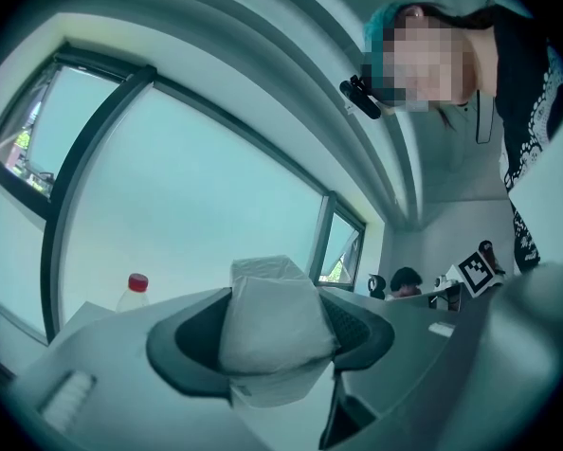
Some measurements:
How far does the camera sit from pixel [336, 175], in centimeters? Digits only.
104.1
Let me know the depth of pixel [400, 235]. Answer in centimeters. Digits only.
218.3
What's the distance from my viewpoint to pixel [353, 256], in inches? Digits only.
70.7
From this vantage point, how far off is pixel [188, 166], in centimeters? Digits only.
63.9
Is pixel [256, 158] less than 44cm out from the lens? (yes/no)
no
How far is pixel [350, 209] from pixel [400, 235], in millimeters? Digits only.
1521
